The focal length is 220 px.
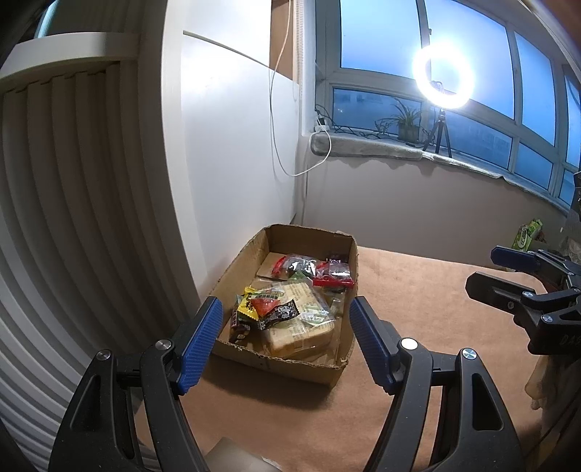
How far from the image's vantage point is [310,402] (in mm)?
196

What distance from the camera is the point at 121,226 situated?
10.69 inches

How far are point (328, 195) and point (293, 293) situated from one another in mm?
634

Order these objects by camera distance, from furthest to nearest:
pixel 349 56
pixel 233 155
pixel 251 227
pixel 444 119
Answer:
pixel 349 56 → pixel 444 119 → pixel 251 227 → pixel 233 155

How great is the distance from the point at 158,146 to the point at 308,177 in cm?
69.9

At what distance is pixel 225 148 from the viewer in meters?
0.327

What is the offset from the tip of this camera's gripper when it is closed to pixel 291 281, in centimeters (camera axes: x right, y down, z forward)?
(0.7, 2.4, 19.6)

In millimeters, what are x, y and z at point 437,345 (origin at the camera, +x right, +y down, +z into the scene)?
(219, 151, 244)

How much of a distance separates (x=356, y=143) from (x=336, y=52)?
981 millimetres

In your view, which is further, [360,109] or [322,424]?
[360,109]

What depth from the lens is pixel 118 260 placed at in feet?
0.908

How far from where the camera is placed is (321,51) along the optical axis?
1.068 metres

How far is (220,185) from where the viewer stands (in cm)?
33.6

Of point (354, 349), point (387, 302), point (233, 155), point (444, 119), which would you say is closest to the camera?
point (354, 349)

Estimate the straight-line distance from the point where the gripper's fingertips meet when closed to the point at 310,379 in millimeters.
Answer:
131

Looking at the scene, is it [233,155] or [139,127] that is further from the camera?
[233,155]

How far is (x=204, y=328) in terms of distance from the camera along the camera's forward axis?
0.088 m

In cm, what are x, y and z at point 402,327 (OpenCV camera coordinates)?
(17.2, 12.7, 28.1)

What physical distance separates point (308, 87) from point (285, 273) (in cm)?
81.2

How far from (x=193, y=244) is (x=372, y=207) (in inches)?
28.59

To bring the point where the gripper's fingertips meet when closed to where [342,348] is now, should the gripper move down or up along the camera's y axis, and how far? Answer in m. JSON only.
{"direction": "down", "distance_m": 0.089}

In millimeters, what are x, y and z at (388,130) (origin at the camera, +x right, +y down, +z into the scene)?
(591, -645, 1082)

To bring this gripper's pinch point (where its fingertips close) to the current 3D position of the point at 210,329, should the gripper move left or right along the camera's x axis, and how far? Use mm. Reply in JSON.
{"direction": "left", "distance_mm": 35}

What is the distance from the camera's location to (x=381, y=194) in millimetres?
788

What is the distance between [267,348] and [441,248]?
2.977 ft

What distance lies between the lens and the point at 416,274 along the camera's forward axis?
383mm

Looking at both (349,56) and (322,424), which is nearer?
(322,424)
